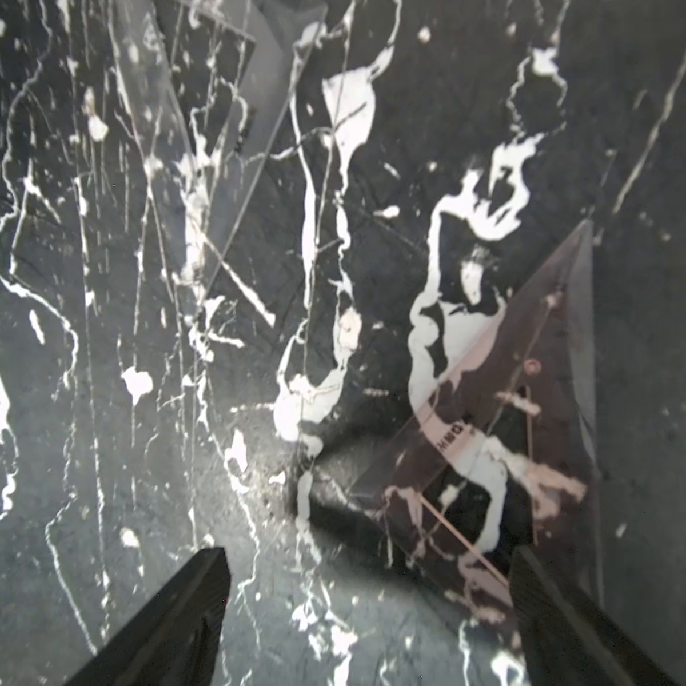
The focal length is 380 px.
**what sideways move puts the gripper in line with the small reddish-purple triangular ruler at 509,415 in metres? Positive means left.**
-0.03

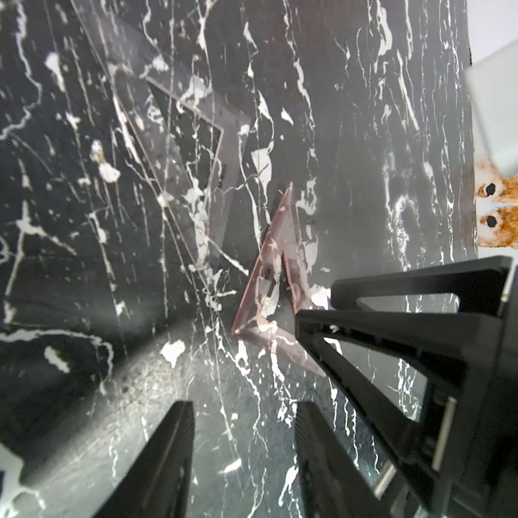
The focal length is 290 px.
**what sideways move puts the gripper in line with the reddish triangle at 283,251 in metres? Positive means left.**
-0.02

